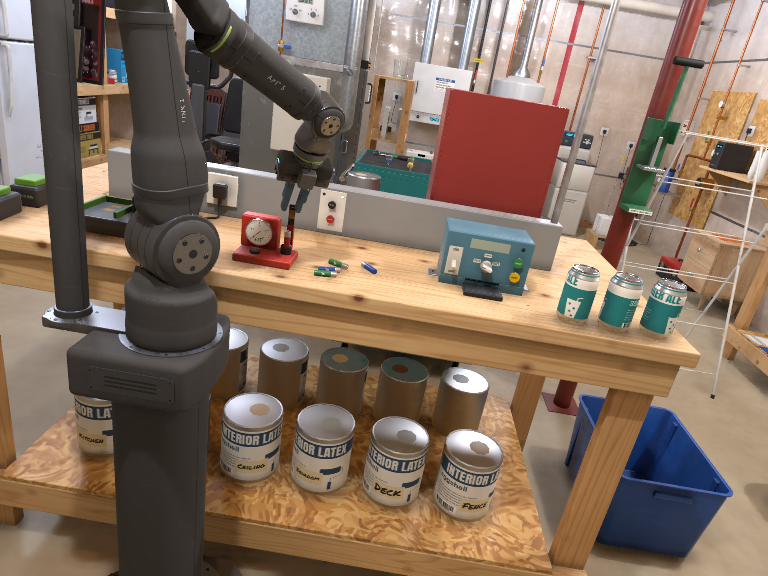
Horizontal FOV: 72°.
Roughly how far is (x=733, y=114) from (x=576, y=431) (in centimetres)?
408.4

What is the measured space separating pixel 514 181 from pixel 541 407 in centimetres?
139.2

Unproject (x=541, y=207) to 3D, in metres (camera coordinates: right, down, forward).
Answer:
(0.444, -0.227, 1.501)

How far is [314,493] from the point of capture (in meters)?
1.488

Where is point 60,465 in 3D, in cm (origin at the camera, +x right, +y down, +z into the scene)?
(-87.9, 48.2, 144.5)

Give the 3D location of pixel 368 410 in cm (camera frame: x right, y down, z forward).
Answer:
(-5.5, 43.7, 189.7)

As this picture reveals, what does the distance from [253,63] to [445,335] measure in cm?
64.5

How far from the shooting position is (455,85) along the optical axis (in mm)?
5518

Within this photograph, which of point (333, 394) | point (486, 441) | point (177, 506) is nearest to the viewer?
point (177, 506)

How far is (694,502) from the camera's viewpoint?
5.472 ft

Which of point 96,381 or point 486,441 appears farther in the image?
point 486,441

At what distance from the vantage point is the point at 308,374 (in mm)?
2053

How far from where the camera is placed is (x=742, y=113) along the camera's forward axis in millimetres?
4549

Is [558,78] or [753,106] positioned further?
[558,78]

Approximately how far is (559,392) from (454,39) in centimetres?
449.9

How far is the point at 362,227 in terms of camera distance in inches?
57.29

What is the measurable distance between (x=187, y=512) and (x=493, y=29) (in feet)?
19.085

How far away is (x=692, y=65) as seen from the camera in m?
1.876

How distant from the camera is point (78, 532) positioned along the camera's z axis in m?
1.514

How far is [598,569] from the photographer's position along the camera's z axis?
167.9cm

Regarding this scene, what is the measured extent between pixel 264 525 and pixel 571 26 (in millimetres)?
5845

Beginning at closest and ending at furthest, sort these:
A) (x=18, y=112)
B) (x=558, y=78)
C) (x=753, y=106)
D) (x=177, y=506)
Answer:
(x=177, y=506) < (x=18, y=112) < (x=753, y=106) < (x=558, y=78)

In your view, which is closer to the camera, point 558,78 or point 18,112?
point 18,112
